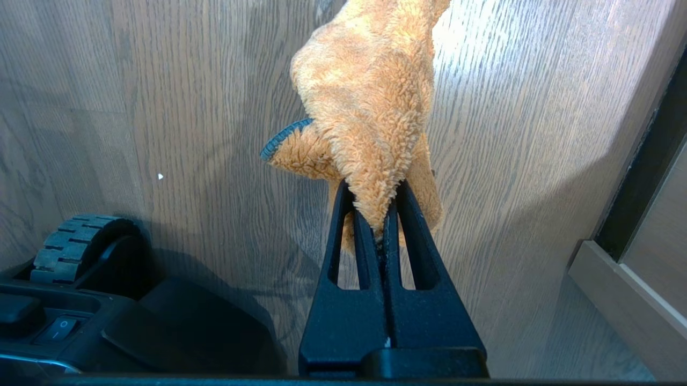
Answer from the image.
the floor at 161,108 camera depth:
41.7 centimetres.
which nearer the spot at 495,313 vs the spot at 272,104:
The spot at 272,104.
farther of the spot at 663,323 and the spot at 301,278:
The spot at 301,278.
the floor at 161,108 / the spot at 663,323 distance:
60.3 centimetres.
distance from camera to the spot at 94,29:
38.2 centimetres.
depth at the spot at 524,200:
44.0 centimetres.
